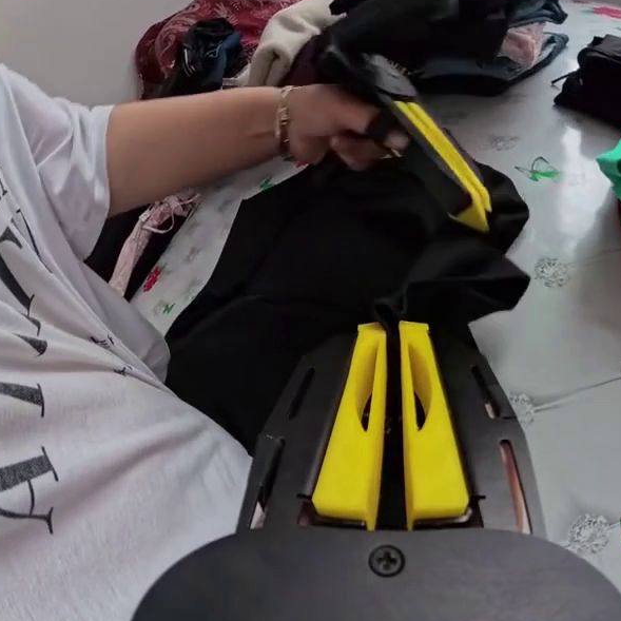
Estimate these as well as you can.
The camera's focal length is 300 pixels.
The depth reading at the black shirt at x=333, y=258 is 35.7 cm.
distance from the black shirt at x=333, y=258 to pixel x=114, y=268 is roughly 61.8 cm
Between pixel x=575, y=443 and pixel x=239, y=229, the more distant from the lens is pixel x=239, y=229.
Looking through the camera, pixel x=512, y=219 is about 21.9 cm away.
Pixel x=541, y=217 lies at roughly 23.3 cm from the camera.
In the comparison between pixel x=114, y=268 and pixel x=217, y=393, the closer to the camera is pixel x=217, y=393.
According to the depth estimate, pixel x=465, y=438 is 6.3 cm from the camera.
